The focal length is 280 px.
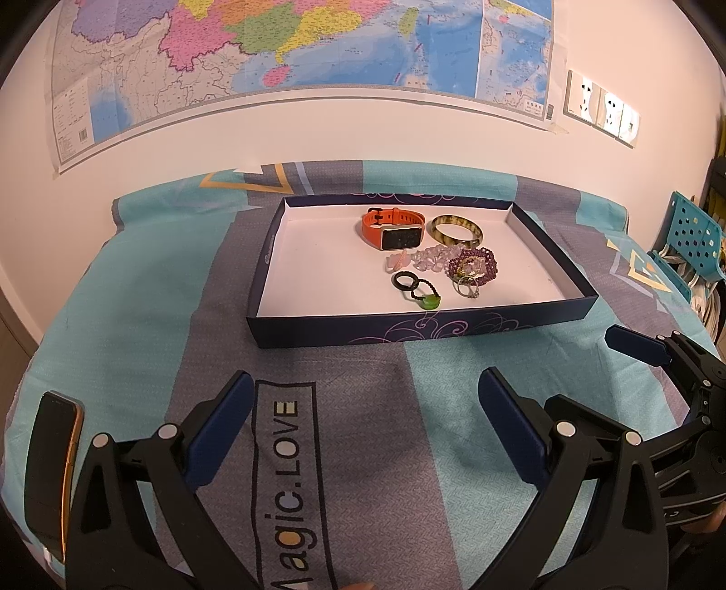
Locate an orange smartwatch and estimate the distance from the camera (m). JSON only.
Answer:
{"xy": [395, 228], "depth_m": 0.258}

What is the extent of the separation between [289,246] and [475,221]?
23.0cm

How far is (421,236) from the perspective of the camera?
0.274 meters

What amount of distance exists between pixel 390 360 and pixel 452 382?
0.147ft

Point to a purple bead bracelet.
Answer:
(473, 269)

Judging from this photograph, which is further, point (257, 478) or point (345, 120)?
point (345, 120)

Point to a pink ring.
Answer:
(395, 262)

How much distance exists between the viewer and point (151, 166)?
314 mm

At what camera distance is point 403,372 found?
0.177 meters

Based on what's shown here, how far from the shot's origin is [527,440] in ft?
0.205

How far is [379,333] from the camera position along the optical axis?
18.5 centimetres

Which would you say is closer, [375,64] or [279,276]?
[279,276]

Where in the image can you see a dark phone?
(53,472)

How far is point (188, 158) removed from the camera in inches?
12.72

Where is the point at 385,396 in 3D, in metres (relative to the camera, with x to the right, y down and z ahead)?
(0.013, 0.064, 0.165)

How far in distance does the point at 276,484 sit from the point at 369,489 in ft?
0.165

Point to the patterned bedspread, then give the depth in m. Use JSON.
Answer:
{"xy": [135, 326], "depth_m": 0.186}

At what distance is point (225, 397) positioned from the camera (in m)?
0.082

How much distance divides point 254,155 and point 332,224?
0.175 m

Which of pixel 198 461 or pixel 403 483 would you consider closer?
pixel 198 461

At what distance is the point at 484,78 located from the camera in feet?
0.937

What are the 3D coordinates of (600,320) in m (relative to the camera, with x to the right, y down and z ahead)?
(0.244, 0.028, 0.212)

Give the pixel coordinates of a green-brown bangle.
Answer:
(455,228)
